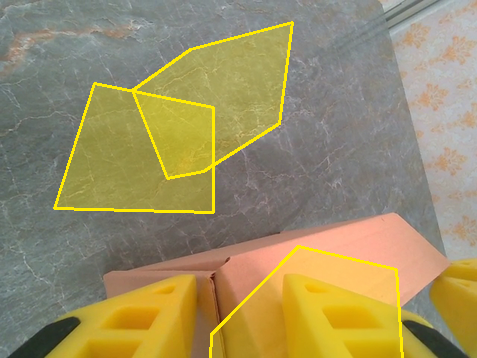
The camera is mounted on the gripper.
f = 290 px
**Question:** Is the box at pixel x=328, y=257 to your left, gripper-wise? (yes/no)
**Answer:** No

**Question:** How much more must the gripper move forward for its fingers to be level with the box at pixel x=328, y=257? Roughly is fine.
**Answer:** 1 inch

